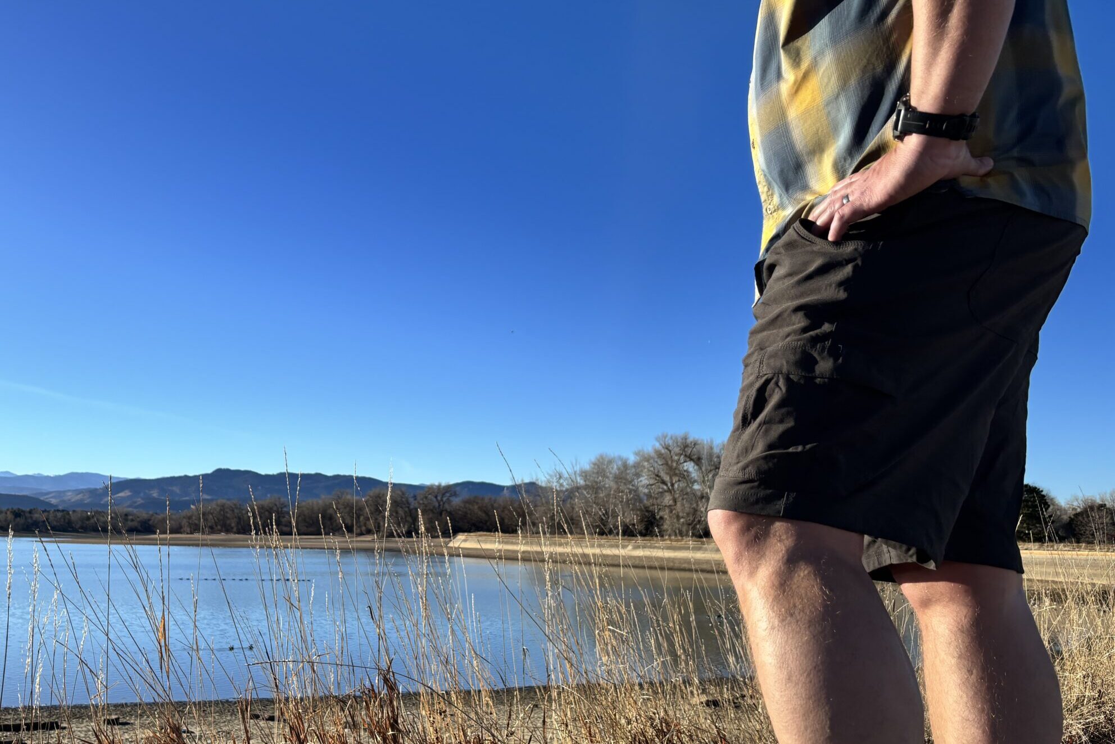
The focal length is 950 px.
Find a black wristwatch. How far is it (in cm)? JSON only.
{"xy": [932, 123], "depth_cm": 76.7}
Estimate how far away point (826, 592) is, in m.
0.686
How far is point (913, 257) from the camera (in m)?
0.760
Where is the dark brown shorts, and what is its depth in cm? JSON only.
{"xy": [899, 377], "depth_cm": 73.3}
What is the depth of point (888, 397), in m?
0.727
